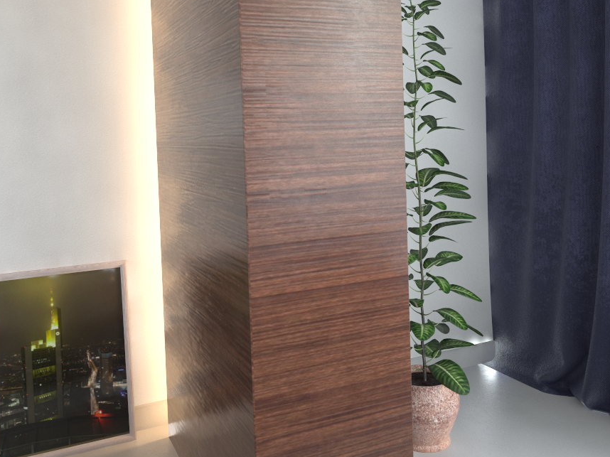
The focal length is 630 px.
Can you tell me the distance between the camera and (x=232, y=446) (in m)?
1.78

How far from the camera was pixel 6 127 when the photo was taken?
7.60 ft

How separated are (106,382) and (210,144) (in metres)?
1.26

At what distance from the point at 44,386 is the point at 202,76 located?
1.40 meters

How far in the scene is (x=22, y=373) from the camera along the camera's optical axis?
7.95 feet

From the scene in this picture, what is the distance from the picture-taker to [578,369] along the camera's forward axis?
280cm

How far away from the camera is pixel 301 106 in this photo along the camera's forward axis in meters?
1.53

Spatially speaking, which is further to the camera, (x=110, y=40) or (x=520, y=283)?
(x=520, y=283)

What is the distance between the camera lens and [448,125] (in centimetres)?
298

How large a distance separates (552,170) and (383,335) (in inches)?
56.8

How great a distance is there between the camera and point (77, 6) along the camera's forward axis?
235 cm

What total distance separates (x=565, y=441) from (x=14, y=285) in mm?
2128

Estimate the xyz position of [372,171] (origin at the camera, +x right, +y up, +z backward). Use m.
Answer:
(0.18, 0.15, -1.64)

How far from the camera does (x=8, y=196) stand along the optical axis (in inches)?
92.6

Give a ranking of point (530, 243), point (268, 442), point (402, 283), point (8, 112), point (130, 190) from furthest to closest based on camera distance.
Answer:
1. point (530, 243)
2. point (130, 190)
3. point (8, 112)
4. point (402, 283)
5. point (268, 442)

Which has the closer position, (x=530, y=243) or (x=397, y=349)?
(x=397, y=349)

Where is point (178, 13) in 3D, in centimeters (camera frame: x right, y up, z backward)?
(-41, 69, -197)

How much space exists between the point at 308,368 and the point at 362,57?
804 millimetres

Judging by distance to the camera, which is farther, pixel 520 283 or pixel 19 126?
pixel 520 283

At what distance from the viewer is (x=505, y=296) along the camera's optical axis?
311cm

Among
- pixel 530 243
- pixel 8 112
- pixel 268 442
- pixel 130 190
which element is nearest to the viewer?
pixel 268 442

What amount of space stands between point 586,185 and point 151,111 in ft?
5.95

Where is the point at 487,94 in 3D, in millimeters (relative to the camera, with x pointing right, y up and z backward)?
(905, 664, -3041)
